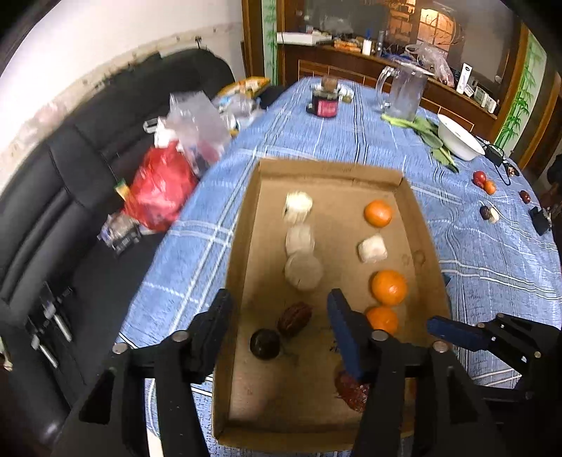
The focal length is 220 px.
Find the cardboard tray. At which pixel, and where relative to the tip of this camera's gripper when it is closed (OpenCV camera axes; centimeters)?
(242,225), offset (-3.7, -4.6, 8.3)

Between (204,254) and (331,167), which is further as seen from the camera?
(331,167)

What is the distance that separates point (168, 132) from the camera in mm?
605

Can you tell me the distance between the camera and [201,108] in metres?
0.592

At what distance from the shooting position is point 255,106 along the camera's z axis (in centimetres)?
89.5

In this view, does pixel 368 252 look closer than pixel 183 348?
No

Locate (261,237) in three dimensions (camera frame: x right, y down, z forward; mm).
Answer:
(-21, 1, 236)

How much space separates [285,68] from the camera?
3.253 feet

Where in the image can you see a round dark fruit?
(265, 343)

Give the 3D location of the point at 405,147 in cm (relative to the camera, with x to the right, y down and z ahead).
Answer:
(25.1, -18.0, 35.4)

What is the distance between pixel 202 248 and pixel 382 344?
7.87 inches

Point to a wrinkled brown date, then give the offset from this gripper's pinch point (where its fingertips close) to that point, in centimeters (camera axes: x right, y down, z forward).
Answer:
(294, 318), offset (1.2, 3.3, 4.0)

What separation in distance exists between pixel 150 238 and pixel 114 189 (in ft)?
1.036

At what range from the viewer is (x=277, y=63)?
0.996 meters

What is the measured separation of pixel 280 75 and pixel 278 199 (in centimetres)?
122.0

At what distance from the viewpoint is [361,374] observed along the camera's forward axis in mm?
61

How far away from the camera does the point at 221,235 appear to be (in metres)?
0.234

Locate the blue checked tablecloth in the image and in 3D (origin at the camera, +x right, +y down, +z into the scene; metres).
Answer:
(316, 141), at (0.063, -0.165, 0.345)

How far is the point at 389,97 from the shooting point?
1.276ft

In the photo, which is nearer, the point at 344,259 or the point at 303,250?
the point at 303,250

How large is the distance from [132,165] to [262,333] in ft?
2.940
